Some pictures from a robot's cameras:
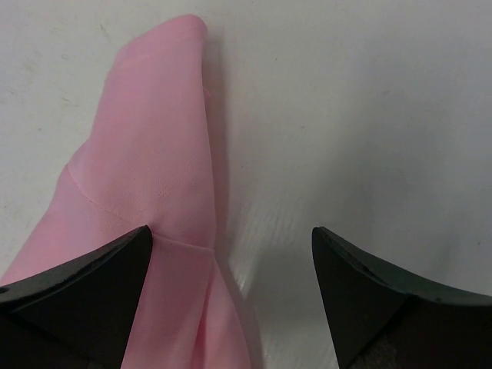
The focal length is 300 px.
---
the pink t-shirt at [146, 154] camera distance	160 mm
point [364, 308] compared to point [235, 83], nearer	Point [364, 308]
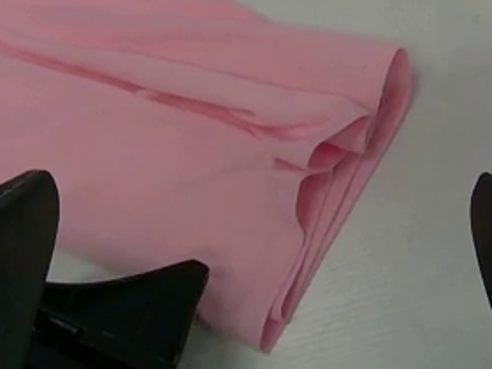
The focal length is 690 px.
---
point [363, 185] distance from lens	432 mm
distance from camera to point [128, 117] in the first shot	168 mm
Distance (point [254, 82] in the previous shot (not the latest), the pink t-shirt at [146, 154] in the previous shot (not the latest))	75 mm
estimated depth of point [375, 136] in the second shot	439 mm
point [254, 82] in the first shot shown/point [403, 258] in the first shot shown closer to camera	Point [403, 258] in the first shot shown
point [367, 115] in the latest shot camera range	426 mm
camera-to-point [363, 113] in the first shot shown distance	163 mm
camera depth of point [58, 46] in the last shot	511 mm
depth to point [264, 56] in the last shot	471 mm
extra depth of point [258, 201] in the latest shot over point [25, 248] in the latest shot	305 mm
